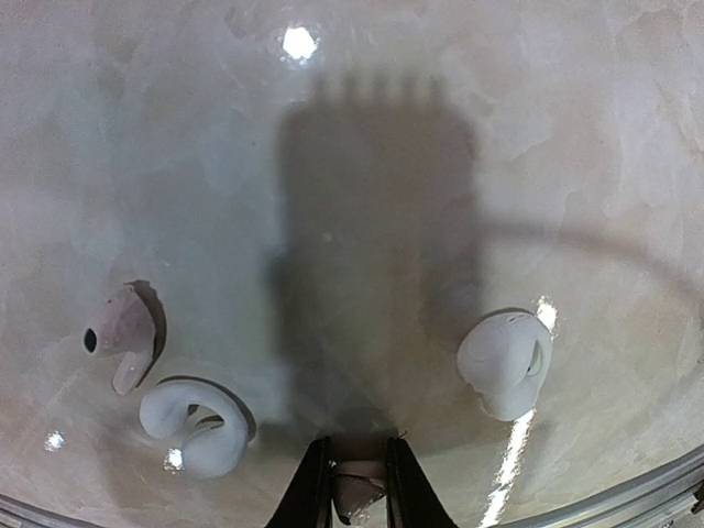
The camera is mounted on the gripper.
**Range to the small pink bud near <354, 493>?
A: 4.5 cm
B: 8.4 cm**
B

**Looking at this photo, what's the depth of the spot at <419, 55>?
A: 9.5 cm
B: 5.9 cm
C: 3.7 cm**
B

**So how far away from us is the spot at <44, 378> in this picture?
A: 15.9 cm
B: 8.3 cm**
B

